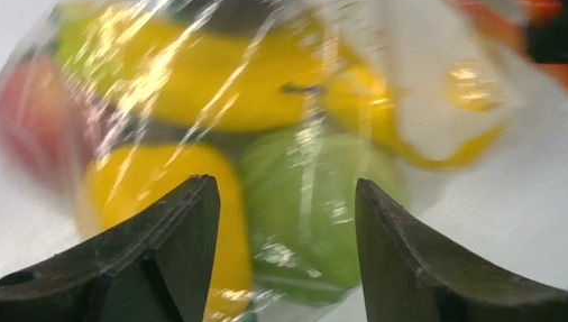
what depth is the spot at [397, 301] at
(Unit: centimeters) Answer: The depth of the spot at [397, 301] is 8.7cm.
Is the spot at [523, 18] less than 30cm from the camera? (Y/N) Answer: Y.
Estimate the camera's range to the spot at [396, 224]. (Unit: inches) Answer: The spot at [396, 224] has a depth from the camera of 4.1in.
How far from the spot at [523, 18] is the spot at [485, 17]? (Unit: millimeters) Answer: From the spot at [485, 17] to the spot at [523, 18] it is 15mm.
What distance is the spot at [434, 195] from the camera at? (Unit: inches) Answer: Along the camera's viewing axis, the spot at [434, 195] is 13.8in out.
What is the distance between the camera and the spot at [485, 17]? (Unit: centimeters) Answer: The z-distance from the camera to the spot at [485, 17] is 19.7cm.
